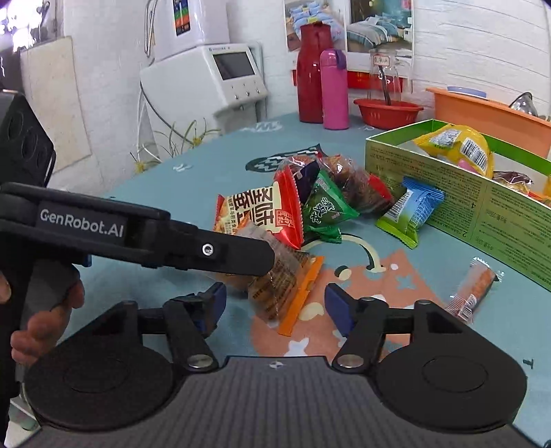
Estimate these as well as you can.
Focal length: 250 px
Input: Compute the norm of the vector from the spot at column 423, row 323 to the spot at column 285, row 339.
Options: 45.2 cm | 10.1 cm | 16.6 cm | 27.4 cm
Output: 10.1 cm
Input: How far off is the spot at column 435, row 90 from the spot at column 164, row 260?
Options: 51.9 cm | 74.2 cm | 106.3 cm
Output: 51.9 cm
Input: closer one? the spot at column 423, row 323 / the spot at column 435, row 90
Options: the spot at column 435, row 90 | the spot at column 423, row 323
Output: the spot at column 423, row 323
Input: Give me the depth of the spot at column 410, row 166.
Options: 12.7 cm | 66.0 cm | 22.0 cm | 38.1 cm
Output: 22.0 cm
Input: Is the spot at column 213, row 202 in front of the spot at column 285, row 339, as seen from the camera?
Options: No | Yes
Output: No
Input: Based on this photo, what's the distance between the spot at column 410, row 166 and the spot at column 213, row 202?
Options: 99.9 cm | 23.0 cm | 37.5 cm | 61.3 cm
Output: 23.0 cm
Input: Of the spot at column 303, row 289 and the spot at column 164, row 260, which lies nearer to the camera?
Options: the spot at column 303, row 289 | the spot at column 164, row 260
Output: the spot at column 164, row 260
